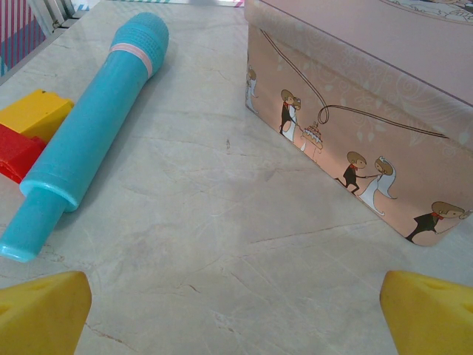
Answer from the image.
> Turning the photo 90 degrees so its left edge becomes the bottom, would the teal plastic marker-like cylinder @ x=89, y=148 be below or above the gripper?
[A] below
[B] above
[A]
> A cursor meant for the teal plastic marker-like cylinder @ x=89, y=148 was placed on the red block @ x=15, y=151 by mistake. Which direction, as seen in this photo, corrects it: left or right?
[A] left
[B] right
[B]
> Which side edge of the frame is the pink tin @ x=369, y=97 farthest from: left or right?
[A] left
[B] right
[A]
